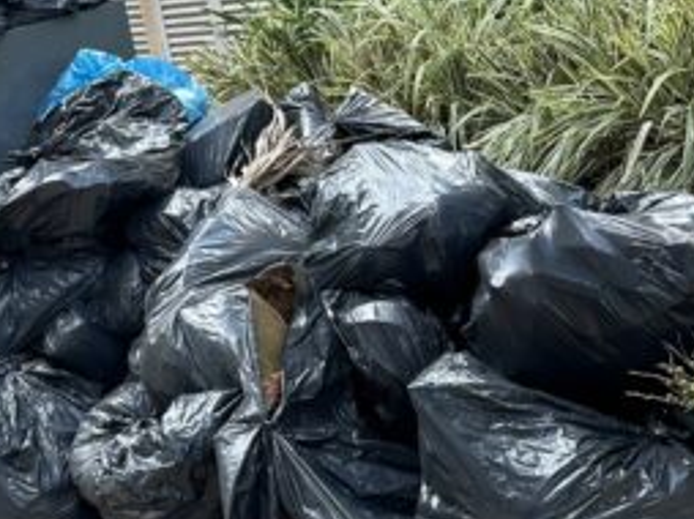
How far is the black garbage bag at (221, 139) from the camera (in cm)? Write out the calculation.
Opposite edges: (260, 92), (187, 185)
Real size ≈ 34.2 cm
Size in the image = √((260 − 187)² + (185 − 92)²) = 118 px
Focal length ≈ 1370 px
Distance from the camera = focal length × real size / size in the image = 1370 × 34.2 / 118 = 397.1 cm
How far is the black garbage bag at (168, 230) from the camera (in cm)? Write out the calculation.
Opposite edges: (139, 270), (222, 187)
Real size ≈ 32.8 cm
Size in the image = √((222 − 139)² + (270 − 187)²) = 117 px
Distance from the camera = focal length × real size / size in the image = 1370 × 32.8 / 117 = 384.1 cm
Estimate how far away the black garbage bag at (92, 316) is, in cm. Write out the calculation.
Opposite edges: (129, 250), (75, 374)
Real size ≈ 37.6 cm
Size in the image = √((129 − 75)² + (374 − 250)²) = 135 px
Distance from the camera = focal length × real size / size in the image = 1370 × 37.6 / 135 = 381.6 cm
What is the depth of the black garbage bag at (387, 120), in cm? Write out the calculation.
Opposite edges: (335, 136), (439, 133)
Real size ≈ 29.9 cm
Size in the image = √((439 − 335)² + (136 − 133)²) = 104 px
Distance from the camera = focal length × real size / size in the image = 1370 × 29.9 / 104 = 393.9 cm
